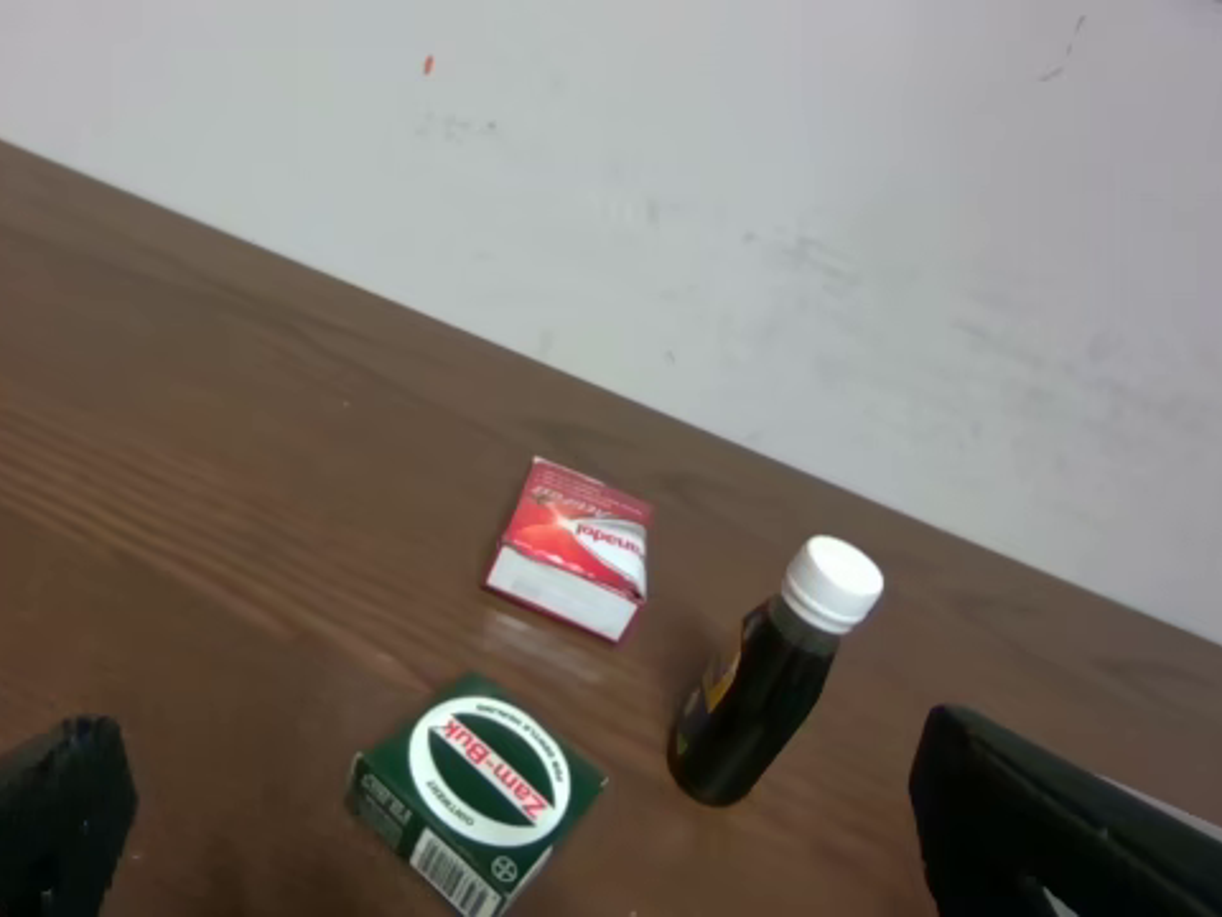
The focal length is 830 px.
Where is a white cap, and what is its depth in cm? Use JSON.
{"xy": [833, 576], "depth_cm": 27.7}
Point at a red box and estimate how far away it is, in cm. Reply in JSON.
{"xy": [566, 569], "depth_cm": 36.6}
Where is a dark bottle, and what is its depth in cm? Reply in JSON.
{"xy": [754, 699], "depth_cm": 29.7}
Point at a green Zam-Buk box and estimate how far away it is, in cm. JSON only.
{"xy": [472, 788], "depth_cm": 25.8}
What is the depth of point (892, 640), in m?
0.46
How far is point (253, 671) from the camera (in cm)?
30.3
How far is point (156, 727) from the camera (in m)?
0.27
